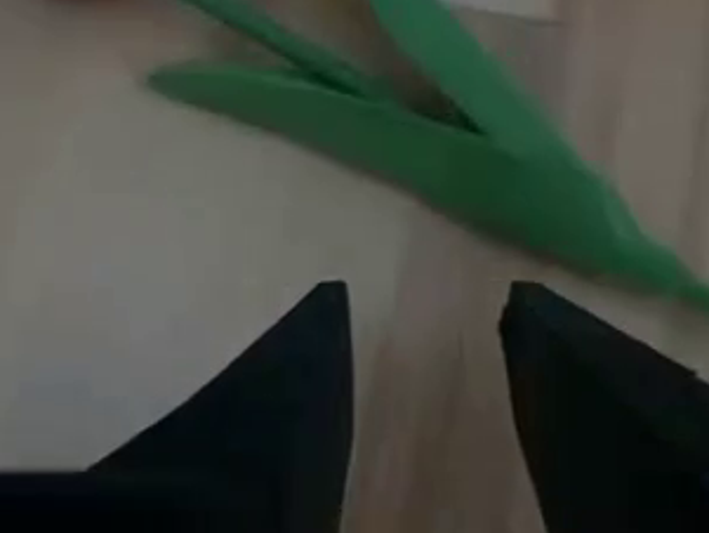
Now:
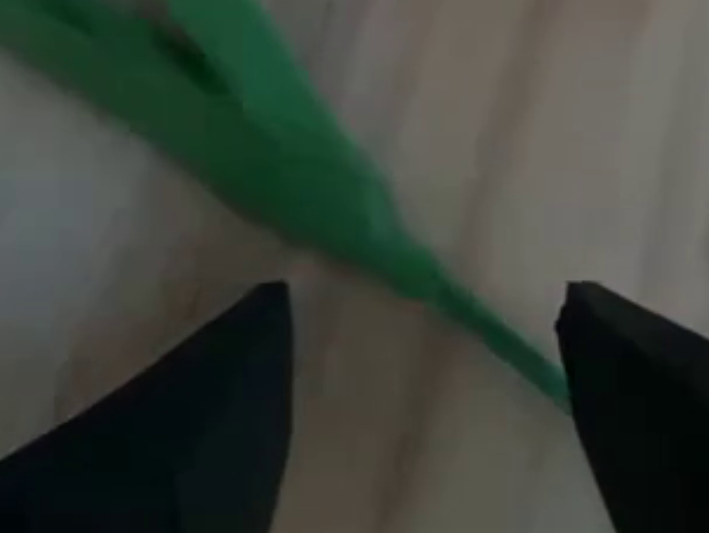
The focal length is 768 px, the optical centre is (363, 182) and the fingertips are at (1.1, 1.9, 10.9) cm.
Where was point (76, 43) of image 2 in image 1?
[353, 107]
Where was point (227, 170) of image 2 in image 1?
[481, 203]
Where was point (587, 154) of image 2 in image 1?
out of view
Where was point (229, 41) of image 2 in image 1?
[469, 97]
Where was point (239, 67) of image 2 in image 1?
[480, 108]
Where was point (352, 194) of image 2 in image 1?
[591, 204]
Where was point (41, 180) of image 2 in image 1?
[329, 232]
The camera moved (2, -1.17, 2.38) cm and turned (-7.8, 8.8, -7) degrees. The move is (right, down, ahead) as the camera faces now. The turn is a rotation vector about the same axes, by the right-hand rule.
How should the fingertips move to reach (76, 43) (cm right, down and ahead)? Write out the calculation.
In image 1: (353, 107)
Lens distortion: small
Without the rotation = (353, 107) rotated by (7.8, -8.8, 7) degrees = (249, -10)
Disparity in x = 249 - 76 = 173 px
Pixels from centre = 249 - 363 = -114 px
Depth = (focal length × move right - pixels from centre × move ahead) / disparity = (768 × 2 - (-114) × 2.38) / 173 = (1536 - (-271.32)) / 173 = 1807.32 / 173 = 10.4 cm
Right of the camera = (x - centre x) × depth / focal length = (76 - 363) × 10.4 / 768 = -3.9 cm
Down from the camera = (y - centre y) × depth / focal length = (43 - 182) × 10.4 / 768 = -1.9 cm
Offset = (right, down, depth) - fingertips = (-3.9, -1.9, 10.4) - (1.1, 1.9, 10.9) = (-5.0, -3.8, -0.5) cm
Would the fingertips close on that exact spot? no
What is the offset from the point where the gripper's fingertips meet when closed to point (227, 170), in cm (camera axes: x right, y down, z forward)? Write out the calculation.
In image 1: (481, 203)
Lens distortion: small
Without the rotation = (481, 203) rotated by (7.8, -8.8, 7) degrees = (365, 106)
Disparity in x = 365 - 227 = 138 px
Pixels from centre = 365 - 363 = 2 px
Depth = (focal length × move right - pixels from centre × move ahead) / disparity = (768 × 2 - 2 × 2.38) / 138 = (1536 - 4.76) / 138 = 1531.24 / 138 = 11.1 cm
Right of the camera = (x - centre x) × depth / focal length = (227 - 363) × 11.1 / 768 = -2.0 cm
Down from the camera = (y - centre y) × depth / focal length = (170 - 182) × 11.1 / 768 = -0.2 cm
Offset = (right, down, depth) - fingertips = (-2.0, -0.2, 11.1) - (1.1, 1.9, 10.9) = (-3.1, -2.1, 0.2) cm
Would the fingertips close on that exact spot? maybe
